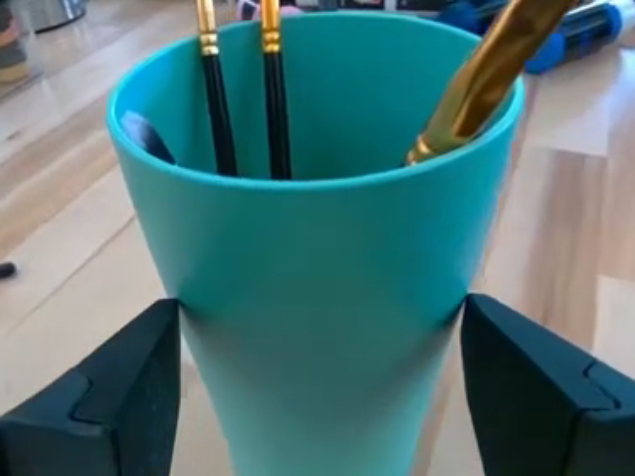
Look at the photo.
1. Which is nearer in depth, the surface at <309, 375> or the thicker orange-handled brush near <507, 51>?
The thicker orange-handled brush near <507, 51>.
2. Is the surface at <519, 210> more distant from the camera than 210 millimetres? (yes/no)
Yes.
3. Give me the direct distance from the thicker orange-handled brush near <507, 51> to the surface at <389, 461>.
103 millimetres.
